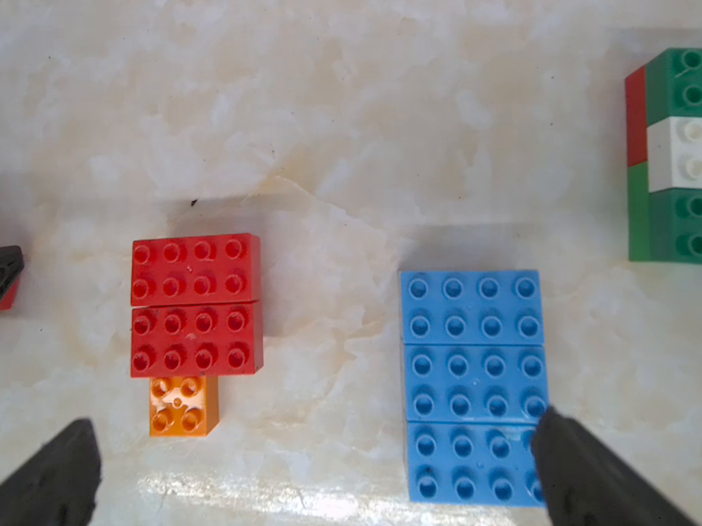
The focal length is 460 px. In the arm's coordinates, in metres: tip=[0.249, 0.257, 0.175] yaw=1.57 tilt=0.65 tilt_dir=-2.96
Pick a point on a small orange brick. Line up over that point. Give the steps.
Small orange brick: at (181, 407)
Where the gripper would land: (365, 348)
Error right in the image ~ -0.097 m
Error up in the image ~ -0.028 m
Image right, in the arm's axes = (cos(yaw), sin(yaw)) = (cos(1.57), sin(1.57)) = (0.001, 1.000)
Image up, in the arm's axes = (-sin(yaw), cos(yaw)) = (-1.000, 0.001)
Move = error right * image right + error up * image up = -0.097 * (0.001, 1.000) + (-0.028) * (-1.000, 0.001) = (0.028, -0.097) m
New position = tip + move = (0.249, 0.257) + (0.028, -0.097) = (0.277, 0.160) m
Length of the move = sqrt(0.028**2 + (-0.097)**2) = 0.101 m
Lined up already (within 0.02 m)? 0.101 >= 0.02, so no
